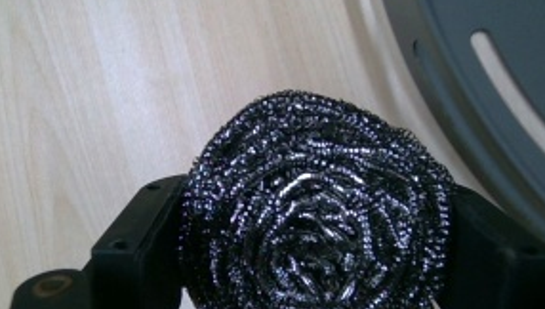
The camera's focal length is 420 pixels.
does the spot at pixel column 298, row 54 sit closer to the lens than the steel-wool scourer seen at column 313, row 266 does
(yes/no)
no
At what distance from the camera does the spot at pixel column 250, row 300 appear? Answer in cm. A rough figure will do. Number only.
7
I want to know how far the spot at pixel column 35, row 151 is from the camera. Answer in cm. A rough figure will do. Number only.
19
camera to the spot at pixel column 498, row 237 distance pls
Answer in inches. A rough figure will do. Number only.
3
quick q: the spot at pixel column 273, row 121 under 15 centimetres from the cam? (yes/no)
yes
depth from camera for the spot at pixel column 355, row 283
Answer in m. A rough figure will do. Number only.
0.06
